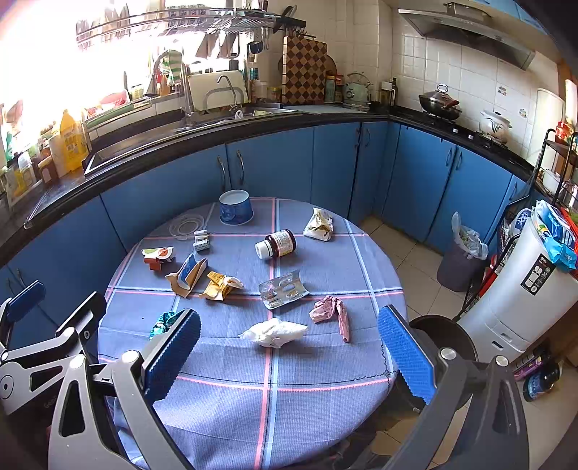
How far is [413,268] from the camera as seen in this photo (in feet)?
3.97

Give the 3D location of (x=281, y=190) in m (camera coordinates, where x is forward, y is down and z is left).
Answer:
(0.820, -0.206, 0.028)

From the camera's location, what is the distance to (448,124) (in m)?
1.01

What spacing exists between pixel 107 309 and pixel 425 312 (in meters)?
1.28

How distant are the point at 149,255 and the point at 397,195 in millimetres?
1433

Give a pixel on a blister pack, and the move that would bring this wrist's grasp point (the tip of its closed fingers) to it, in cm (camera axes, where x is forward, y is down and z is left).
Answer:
(284,290), offset (23.1, 3.7, 0.9)

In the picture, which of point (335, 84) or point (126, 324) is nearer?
point (126, 324)

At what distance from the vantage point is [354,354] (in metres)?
0.28

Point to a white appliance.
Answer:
(520, 289)

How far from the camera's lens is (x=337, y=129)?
2.816ft

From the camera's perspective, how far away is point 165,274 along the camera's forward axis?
38.5 cm

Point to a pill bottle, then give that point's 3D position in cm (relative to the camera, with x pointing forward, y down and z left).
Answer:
(276, 245), at (39.8, 0.0, 2.2)

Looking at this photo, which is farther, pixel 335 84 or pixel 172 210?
pixel 335 84

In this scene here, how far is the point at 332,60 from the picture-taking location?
46.65 inches

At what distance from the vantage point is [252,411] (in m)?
0.22

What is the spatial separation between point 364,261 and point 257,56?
1.22 m

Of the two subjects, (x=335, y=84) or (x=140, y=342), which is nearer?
(x=140, y=342)

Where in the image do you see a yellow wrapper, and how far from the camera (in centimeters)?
(220, 286), 34.9 centimeters

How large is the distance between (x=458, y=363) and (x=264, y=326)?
0.816 feet

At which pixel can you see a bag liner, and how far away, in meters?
[473, 244], 0.899 meters

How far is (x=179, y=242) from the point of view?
1.496ft

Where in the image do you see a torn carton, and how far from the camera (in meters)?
[188, 275], 0.352 meters

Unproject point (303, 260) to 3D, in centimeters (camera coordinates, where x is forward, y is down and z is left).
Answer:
(41.9, 2.7, -2.8)
